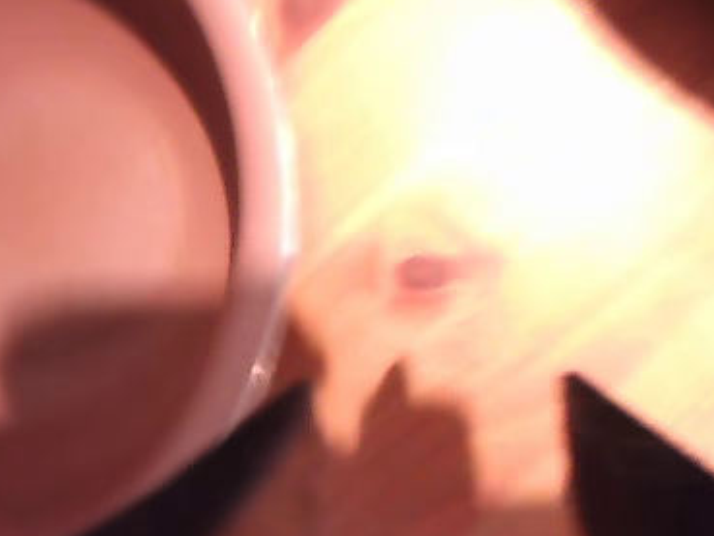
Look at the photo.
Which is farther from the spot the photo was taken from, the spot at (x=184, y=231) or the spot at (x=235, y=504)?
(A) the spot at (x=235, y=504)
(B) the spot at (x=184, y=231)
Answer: (B) the spot at (x=184, y=231)
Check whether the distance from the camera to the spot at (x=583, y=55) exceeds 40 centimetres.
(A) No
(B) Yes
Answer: (A) No
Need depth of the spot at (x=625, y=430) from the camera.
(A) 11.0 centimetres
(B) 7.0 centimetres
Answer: (A) 11.0 centimetres
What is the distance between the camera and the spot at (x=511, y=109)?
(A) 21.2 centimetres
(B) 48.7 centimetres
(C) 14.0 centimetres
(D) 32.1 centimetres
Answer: (A) 21.2 centimetres
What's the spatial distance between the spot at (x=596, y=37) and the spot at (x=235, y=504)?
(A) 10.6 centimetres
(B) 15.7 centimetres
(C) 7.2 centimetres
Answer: (B) 15.7 centimetres
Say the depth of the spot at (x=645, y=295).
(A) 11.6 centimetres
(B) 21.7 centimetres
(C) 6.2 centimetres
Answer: (B) 21.7 centimetres
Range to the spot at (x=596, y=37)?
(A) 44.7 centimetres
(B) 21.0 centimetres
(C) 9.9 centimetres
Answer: (B) 21.0 centimetres
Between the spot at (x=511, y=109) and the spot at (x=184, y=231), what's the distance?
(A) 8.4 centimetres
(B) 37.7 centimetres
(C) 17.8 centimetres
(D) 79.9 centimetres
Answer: (A) 8.4 centimetres
